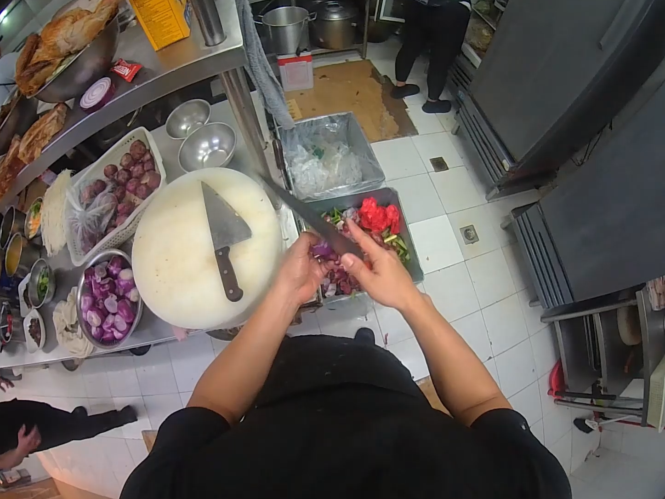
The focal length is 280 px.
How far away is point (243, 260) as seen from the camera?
543 mm

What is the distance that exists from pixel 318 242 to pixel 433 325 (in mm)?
229

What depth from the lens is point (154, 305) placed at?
0.517 meters

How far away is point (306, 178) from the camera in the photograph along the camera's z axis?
3.640 feet

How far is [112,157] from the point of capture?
2.112 ft

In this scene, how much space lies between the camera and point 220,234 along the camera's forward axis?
1.810 feet

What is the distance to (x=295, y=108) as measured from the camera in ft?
5.830

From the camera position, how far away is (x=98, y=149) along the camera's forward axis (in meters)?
1.339

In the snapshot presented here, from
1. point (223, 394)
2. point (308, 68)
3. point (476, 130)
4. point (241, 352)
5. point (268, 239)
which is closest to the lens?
point (223, 394)

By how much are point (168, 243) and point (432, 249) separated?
1365mm

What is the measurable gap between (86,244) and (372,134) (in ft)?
5.567

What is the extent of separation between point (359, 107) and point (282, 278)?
179.8 cm

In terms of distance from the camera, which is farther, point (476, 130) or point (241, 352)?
point (476, 130)

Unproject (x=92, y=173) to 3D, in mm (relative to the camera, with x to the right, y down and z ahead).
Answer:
(-746, -243, 623)

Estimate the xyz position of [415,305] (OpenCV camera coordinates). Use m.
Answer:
(0.128, 0.085, 0.418)

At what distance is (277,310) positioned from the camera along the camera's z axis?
1.427 feet

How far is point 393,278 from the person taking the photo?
1.382 feet

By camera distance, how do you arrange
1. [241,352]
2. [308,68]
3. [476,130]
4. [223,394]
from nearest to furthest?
[223,394]
[241,352]
[476,130]
[308,68]

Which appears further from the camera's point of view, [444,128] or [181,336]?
[444,128]

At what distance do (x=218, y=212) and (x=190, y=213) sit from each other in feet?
0.232

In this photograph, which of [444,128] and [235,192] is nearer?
[235,192]

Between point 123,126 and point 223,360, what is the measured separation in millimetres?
1640

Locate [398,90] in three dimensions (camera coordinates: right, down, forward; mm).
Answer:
(497, -1187, 1840)
